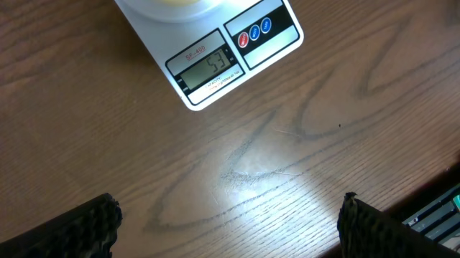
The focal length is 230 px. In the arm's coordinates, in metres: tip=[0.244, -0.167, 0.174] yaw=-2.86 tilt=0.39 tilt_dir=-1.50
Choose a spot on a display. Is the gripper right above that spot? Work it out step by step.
Display: at (214, 64)
Spot straight below the gripper: (217, 146)
Offset right in the image ≈ -0.005 m
Offset up in the image ≈ 0.092 m
Image right, in the arm's axes = (cos(yaw), sin(yaw)) = (cos(-2.86), sin(-2.86)) = (-0.961, -0.278)
Image up, in the arm's axes = (-sin(yaw), cos(yaw)) = (0.278, -0.961)
Move = offset right · image right + offset up · image up = -0.005 · (-0.961, -0.278) + 0.092 · (0.278, -0.961) = (0.030, -0.087) m
Target = tip + move = (0.244, -0.167) + (0.030, -0.087) = (0.274, -0.254) m
Distance to move = √(0.030² + (-0.087)²) = 0.092 m
Lined up (within 0.02 m)? 0.092 ≥ 0.02, so no
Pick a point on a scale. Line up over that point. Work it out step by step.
Scale: at (214, 40)
Spot straight below the gripper: (217, 146)
Offset right in the image ≈ -0.004 m
Offset up in the image ≈ 0.115 m
Image right, in the arm's axes = (cos(yaw), sin(yaw)) = (cos(-2.86), sin(-2.86)) = (-0.961, -0.278)
Image up, in the arm's axes = (-sin(yaw), cos(yaw)) = (0.278, -0.961)
Move = offset right · image right + offset up · image up = -0.004 · (-0.961, -0.278) + 0.115 · (0.278, -0.961) = (0.036, -0.109) m
Target = tip + move = (0.244, -0.167) + (0.036, -0.109) = (0.280, -0.276) m
Distance to move = √(0.036² + (-0.109)²) = 0.115 m
Lined up before moving (within 0.02 m)? 0.115 ≥ 0.02, so no
